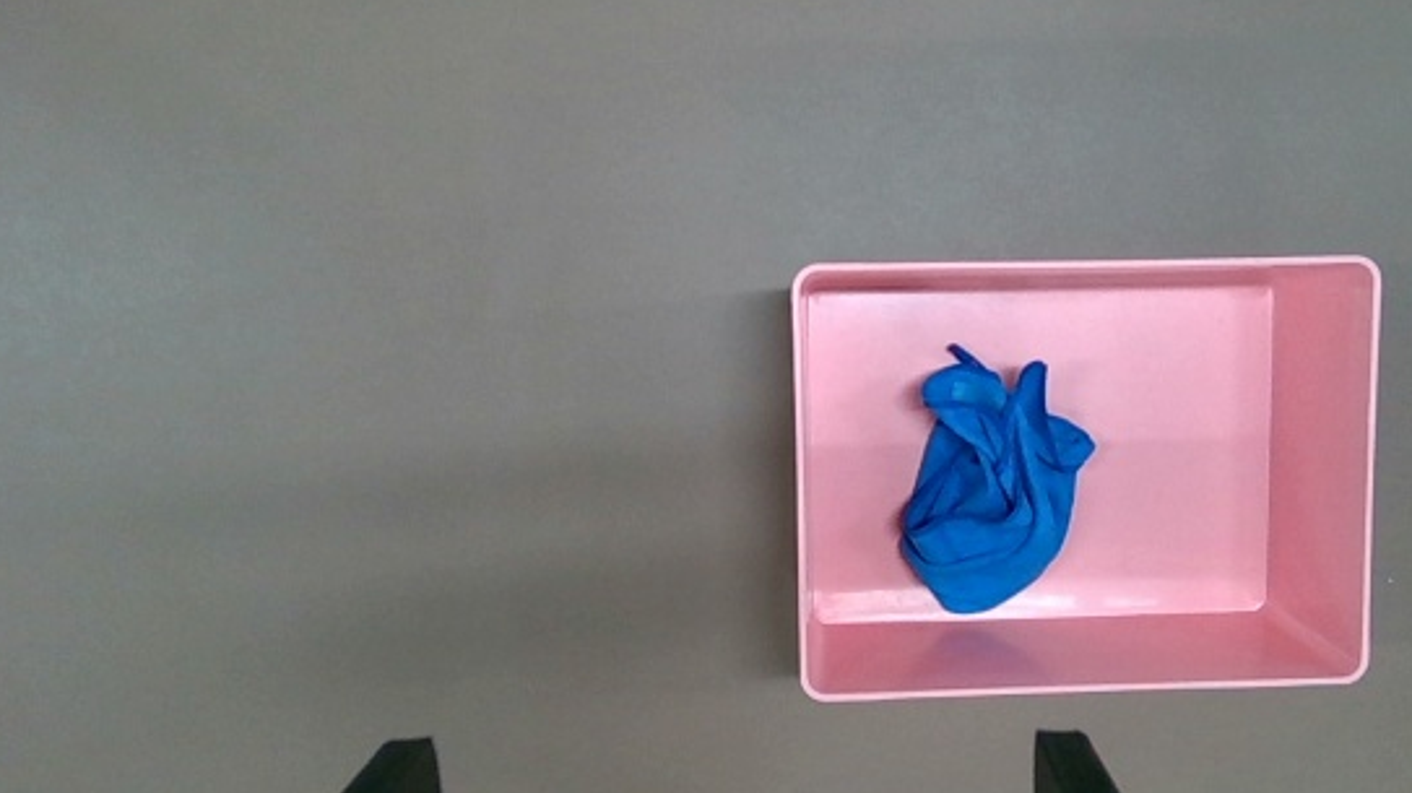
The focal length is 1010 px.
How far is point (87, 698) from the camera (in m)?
0.647
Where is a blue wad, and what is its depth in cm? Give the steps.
Pixel: (992, 490)
Edge pixels: (918, 474), (1075, 498)
Size in the image = √((1075 - 918)² + (498 - 474)²) = 159 px
Actual size ≈ 9.9 cm
Depth = focal length × actual size / size in the image = 1010 × 9.9 / 159 = 62.9 cm
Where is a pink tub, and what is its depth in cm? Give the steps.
Pixel: (1085, 656)
Edge pixels: (798, 482), (1371, 475)
Size in the image = √((1371 - 798)² + (482 - 475)²) = 573 px
Actual size ≈ 33.5 cm
Depth = focal length × actual size / size in the image = 1010 × 33.5 / 573 = 59.0 cm
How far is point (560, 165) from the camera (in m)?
0.624
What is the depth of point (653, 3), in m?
0.616
